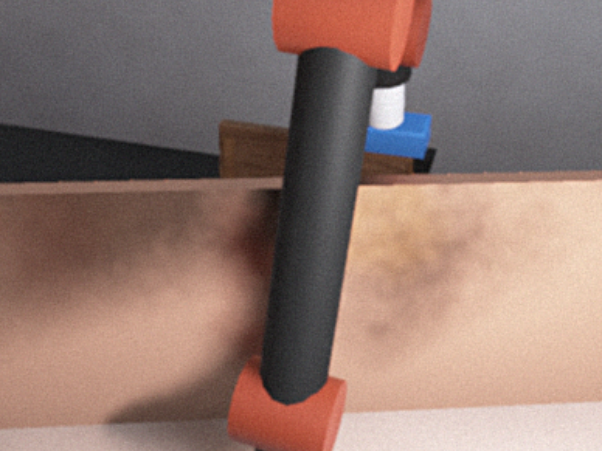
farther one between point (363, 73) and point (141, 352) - Point (141, 352)
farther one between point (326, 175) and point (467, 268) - Point (467, 268)
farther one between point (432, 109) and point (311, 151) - Point (432, 109)
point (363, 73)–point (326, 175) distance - 0.091 metres
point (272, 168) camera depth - 1.557 metres
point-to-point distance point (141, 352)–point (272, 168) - 0.734 metres
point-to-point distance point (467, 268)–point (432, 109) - 1.974 metres
